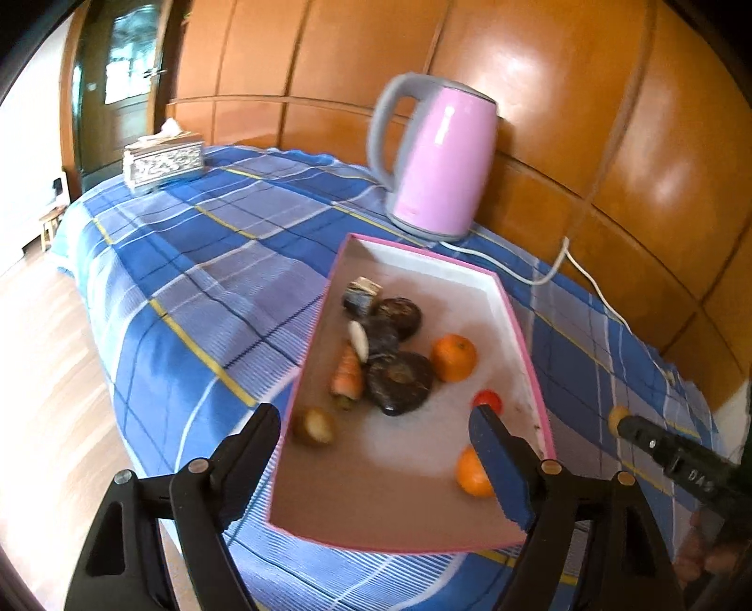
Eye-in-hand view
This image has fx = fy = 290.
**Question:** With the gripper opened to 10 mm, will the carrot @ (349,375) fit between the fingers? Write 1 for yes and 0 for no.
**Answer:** 0

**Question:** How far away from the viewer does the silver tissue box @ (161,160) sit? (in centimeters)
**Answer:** In this image, the depth of the silver tissue box @ (161,160) is roughly 36.6 cm.

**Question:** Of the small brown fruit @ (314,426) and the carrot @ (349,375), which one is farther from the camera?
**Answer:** Between the small brown fruit @ (314,426) and the carrot @ (349,375), the one that lies farther from the camera is the carrot.

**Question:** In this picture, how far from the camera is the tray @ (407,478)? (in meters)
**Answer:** The depth of the tray @ (407,478) is 0.168 m.

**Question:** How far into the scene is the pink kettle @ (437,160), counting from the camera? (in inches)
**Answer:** Measured from the camera, the pink kettle @ (437,160) is 13.3 in away.

